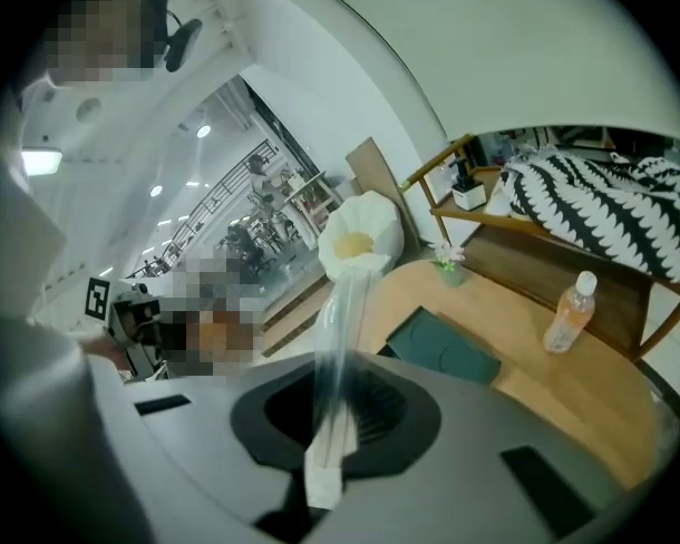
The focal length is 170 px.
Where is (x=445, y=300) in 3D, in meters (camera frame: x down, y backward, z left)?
(0.091, -0.479, -0.333)

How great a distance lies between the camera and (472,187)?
13.37 inches

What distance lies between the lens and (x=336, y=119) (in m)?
1.08

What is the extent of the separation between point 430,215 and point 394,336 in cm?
92.5

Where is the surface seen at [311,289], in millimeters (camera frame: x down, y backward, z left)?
(190, -1847, 313)

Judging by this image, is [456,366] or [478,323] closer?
[456,366]

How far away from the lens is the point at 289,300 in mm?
1893

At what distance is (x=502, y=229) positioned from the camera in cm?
50.3

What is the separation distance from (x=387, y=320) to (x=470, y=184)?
0.49 m

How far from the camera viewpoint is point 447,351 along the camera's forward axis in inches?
12.51

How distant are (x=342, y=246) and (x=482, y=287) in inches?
49.78

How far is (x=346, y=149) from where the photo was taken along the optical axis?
1.37 meters

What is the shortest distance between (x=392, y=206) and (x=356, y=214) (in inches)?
16.74

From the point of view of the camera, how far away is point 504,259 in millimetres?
433

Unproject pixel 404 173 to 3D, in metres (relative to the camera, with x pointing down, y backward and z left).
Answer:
(-0.626, -0.941, -0.402)

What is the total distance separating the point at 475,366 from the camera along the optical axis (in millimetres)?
258

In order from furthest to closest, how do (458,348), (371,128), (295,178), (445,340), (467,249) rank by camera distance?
1. (295,178)
2. (371,128)
3. (467,249)
4. (445,340)
5. (458,348)

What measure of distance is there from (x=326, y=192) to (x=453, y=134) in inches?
58.51

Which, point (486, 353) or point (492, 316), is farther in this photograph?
point (492, 316)

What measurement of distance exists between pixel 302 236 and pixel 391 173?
5.312 feet

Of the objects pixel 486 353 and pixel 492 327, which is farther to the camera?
pixel 492 327

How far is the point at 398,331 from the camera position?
0.43 m

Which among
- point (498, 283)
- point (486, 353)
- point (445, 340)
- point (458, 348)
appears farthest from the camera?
point (498, 283)
